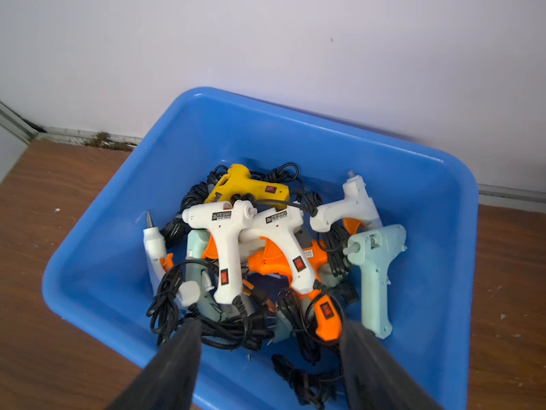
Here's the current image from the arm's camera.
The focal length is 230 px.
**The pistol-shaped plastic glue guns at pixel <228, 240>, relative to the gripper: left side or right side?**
left

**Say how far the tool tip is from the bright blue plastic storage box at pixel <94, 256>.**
27.2 cm

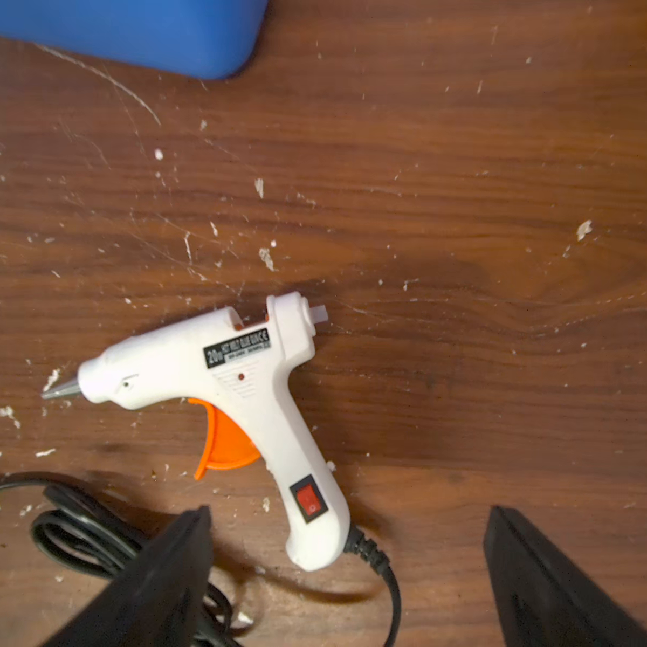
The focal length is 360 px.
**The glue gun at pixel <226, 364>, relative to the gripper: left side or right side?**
left

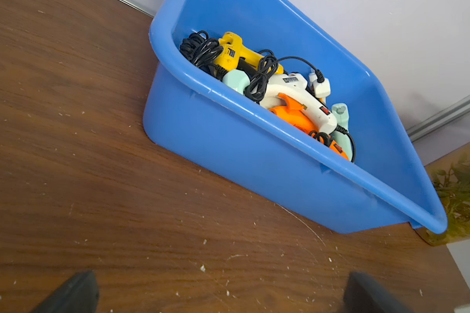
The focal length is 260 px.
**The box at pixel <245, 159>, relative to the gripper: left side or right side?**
right

